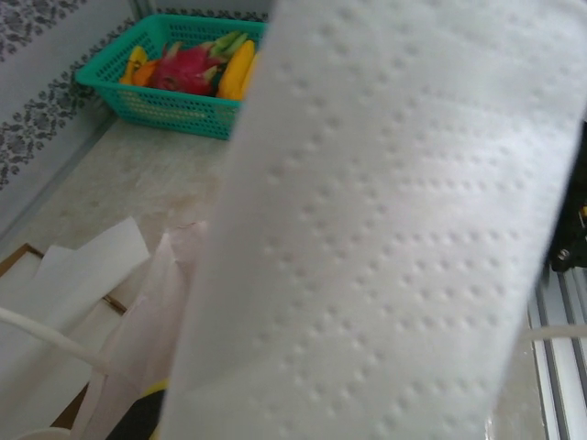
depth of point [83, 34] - 64.5 cm
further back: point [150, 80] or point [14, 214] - Point [150, 80]
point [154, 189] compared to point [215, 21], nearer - Point [154, 189]
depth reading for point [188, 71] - 63.1 cm
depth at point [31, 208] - 57.2 cm
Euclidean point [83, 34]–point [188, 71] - 20.9 cm
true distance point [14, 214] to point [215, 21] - 49.9 cm
